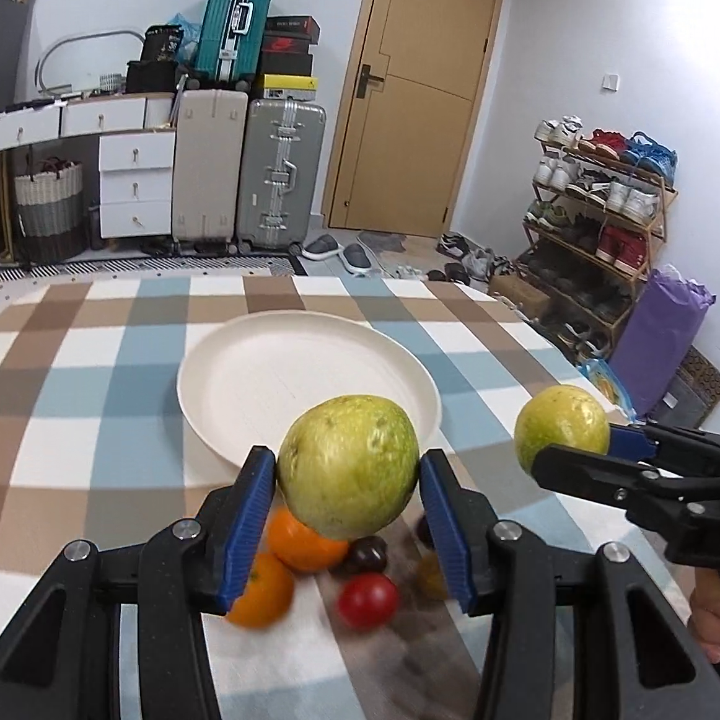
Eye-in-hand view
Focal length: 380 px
| the greener speckled round fruit seen at (349, 456) - width | 4.2 cm |
| closer one (the greener speckled round fruit seen at (349, 456), the orange seen at (266, 599)) | the greener speckled round fruit |
